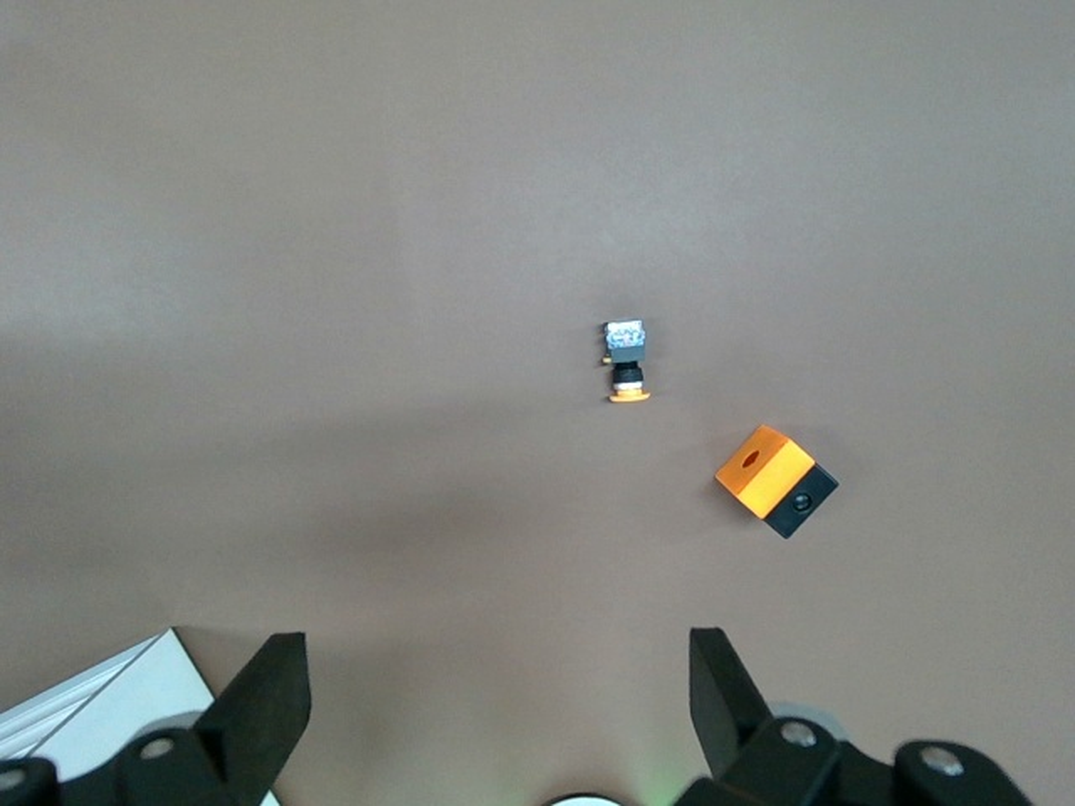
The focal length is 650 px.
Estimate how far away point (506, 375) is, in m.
0.643
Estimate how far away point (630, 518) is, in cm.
67.0
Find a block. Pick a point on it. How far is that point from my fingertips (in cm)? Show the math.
Where the fingertips would meet: pixel (498, 642), depth: about 16.4 cm
Block: pixel (770, 474), depth: about 58.6 cm
Forward = object depth - fingertip depth = 58.6 - 16.4 = 42.2 cm
Right of the fingertips: about 21.7 cm
Down from the fingertips: about 0.2 cm
Total distance = sqrt(forward^2 + right^2 + down^2) = sqrt(42.2^2 + 21.7^2 + 0.2^2) = 47.5 cm
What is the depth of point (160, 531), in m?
0.667
